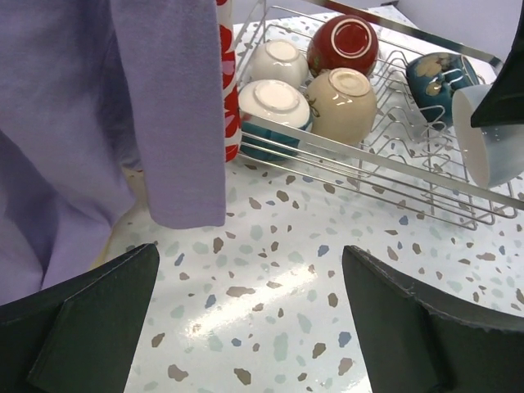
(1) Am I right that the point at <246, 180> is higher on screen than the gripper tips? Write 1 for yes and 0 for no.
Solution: 1.
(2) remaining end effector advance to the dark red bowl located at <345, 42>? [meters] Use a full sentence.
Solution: Moving straight along its axis, the tool tip reaches the level of the dark red bowl located at <345, 42> after 0.403 m.
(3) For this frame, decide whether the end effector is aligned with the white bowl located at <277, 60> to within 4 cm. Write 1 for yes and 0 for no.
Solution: 0
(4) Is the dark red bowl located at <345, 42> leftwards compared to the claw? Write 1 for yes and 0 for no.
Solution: 0
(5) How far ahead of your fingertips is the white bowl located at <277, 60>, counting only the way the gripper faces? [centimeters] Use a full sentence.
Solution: Along where the gripper points, the separation between its tips and the white bowl located at <277, 60> is 39.1 cm.
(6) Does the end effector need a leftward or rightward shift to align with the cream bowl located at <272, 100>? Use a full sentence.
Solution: To center on the cream bowl located at <272, 100>, the arm must translate right.
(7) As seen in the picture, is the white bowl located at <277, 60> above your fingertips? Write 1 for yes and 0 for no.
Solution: 1.
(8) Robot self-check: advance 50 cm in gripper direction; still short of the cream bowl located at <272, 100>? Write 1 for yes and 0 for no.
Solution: 0
